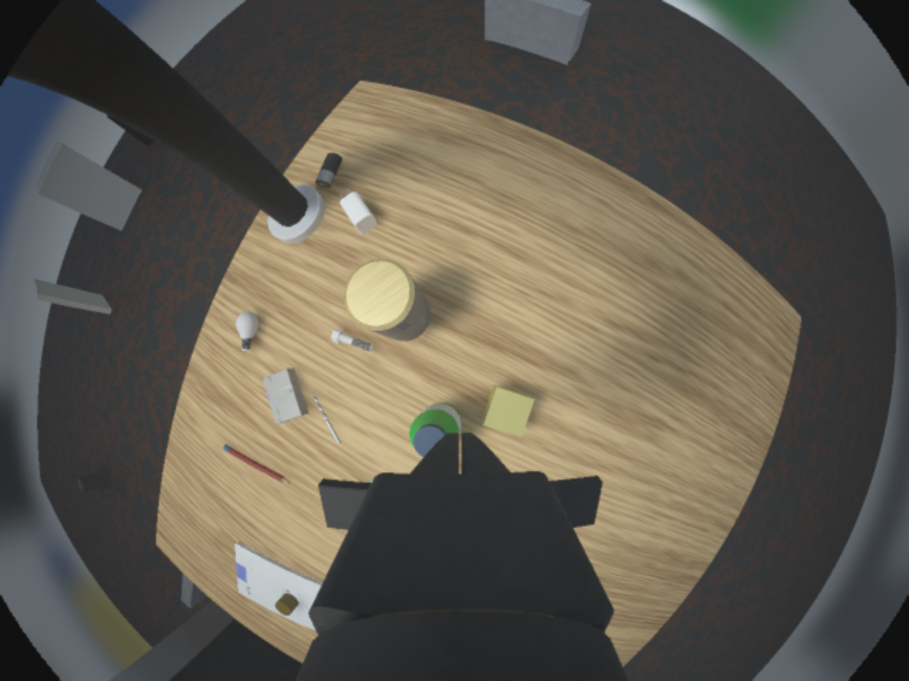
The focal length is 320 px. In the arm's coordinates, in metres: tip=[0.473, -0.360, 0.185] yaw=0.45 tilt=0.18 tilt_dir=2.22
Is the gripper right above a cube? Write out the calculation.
Cube: at (507, 410)
Where the gripper would land: (466, 398)
Offset right in the image ≈ 0.045 m
Offset up in the image ≈ -0.010 m
Image right, in the arm's axes = (cos(yaw), sin(yaw)) = (cos(0.45), sin(0.45)) = (0.900, 0.435)
Image up, in the arm's axes = (-sin(yaw), cos(yaw)) = (-0.435, 0.900)
Move = offset right × image right + offset up × image up = 0.045 × (0.900, 0.435) + (-0.010) × (-0.435, 0.900) = (0.045, 0.011) m
New position = tip + move = (0.473, -0.360) + (0.045, 0.011) = (0.518, -0.349) m
Length of the move = √(0.045² + 0.011²) = 0.046 m
Lined up (within 0.02 m)? 0.046 ≥ 0.02, so no
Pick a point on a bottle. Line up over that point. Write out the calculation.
Bottle: at (432, 430)
Where the gripper would land: (466, 398)
Offset right in the image ≈ -0.028 m
Offset up in the image ≈ -0.017 m
Image right, in the arm's axes = (cos(yaw), sin(yaw)) = (cos(0.45), sin(0.45)) = (0.900, 0.435)
Image up, in the arm's axes = (-sin(yaw), cos(yaw)) = (-0.435, 0.900)
Move = offset right × image right + offset up × image up = -0.028 × (0.900, 0.435) + (-0.017) × (-0.435, 0.900) = (-0.018, -0.027) m
New position = tip + move = (0.473, -0.360) + (-0.018, -0.027) = (0.455, -0.387) m
Length of the move = √((-0.018)² + (-0.027)²) = 0.032 m
Already lined up (within 0.02 m)? 0.032 ≥ 0.02, so no
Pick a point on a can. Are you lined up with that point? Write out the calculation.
Can: at (387, 301)
Where the gripper would land: (466, 398)
Offset right in the image ≈ -0.065 m
Offset up in the image ≈ 0.096 m
Image right, in the arm's axes = (cos(yaw), sin(yaw)) = (cos(0.45), sin(0.45)) = (0.900, 0.435)
Image up, in the arm's axes = (-sin(yaw), cos(yaw)) = (-0.435, 0.900)
Move = offset right × image right + offset up × image up = -0.065 × (0.900, 0.435) + 0.096 × (-0.435, 0.900) = (-0.100, 0.058) m
New position = tip + move = (0.473, -0.360) + (-0.100, 0.058) = (0.373, -0.302) m
Length of the move = √((-0.100)² + 0.058²) = 0.116 m
Lined up (within 0.02 m)? 0.116 ≥ 0.02, so no
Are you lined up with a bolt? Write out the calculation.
Bolt: at (351, 341)
Where the gripper would land: (466, 398)
Offset right in the image ≈ -0.139 m
Offset up in the image ≈ 0.071 m
Image right, in the arm's axes = (cos(yaw), sin(yaw)) = (cos(0.45), sin(0.45)) = (0.900, 0.435)
Image up, in the arm's axes = (-sin(yaw), cos(yaw)) = (-0.435, 0.900)
Move = offset right × image right + offset up × image up = -0.139 × (0.900, 0.435) + 0.071 × (-0.435, 0.900) = (-0.156, 0.003) m
New position = tip + move = (0.473, -0.360) + (-0.156, 0.003) = (0.317, -0.357) m
Length of the move = √((-0.156)² + 0.003²) = 0.156 m
Lined up (within 0.02 m)? 0.156 ≥ 0.02, so no
